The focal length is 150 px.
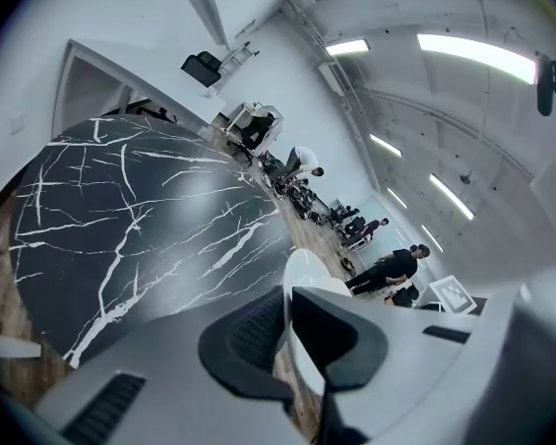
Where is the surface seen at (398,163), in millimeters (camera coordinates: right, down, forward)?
(4432, -2152, 4292)

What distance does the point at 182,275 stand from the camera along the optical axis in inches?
9.10

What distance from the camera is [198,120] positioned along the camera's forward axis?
580 millimetres

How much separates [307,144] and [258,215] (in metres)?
4.602

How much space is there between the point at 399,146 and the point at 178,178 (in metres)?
5.730

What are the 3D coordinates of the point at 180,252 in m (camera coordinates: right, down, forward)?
(-0.184, 0.058, 0.253)

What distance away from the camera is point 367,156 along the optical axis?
15.399 ft

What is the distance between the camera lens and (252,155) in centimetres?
300.8

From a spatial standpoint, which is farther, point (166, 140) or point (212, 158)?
point (212, 158)

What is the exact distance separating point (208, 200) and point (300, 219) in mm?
2899

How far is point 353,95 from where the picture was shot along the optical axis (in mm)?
2858

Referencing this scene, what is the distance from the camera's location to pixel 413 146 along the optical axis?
9.628 ft

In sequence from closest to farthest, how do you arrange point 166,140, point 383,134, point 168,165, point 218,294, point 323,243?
point 218,294, point 168,165, point 166,140, point 323,243, point 383,134

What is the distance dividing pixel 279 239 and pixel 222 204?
0.814 ft

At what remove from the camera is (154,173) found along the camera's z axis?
0.292 meters

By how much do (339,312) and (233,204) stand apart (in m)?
0.455

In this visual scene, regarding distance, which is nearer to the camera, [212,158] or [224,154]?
[212,158]

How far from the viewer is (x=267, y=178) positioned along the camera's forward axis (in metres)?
3.079

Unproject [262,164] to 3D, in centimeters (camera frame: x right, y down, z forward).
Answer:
(-38.5, -137.3, 338.6)

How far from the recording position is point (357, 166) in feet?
17.349

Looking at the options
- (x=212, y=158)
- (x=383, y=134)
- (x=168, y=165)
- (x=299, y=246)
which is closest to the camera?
(x=168, y=165)

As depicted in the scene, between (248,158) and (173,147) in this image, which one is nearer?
(173,147)

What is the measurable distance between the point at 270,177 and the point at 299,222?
1216 millimetres
